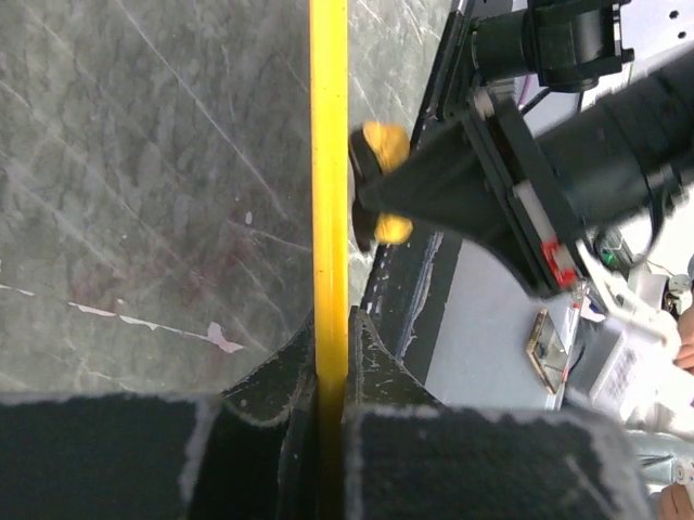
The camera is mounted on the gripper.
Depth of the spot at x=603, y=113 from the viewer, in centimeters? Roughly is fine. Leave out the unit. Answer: 20
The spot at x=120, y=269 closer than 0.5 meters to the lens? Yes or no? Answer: Yes.
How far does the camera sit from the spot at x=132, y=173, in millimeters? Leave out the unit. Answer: 266
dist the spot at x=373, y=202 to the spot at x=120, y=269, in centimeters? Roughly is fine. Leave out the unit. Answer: 15
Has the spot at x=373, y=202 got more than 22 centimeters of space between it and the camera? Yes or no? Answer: Yes.
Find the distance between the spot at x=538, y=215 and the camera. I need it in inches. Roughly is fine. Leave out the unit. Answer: 8
